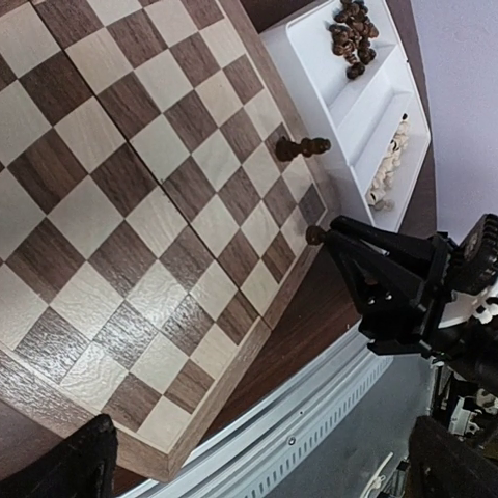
What's the straight-line gap from fingertip to the metal table rail seen at [334, 405]?
A) 21.3cm
B) 35.6cm
C) 7.6cm
D) 12.8cm
=> B
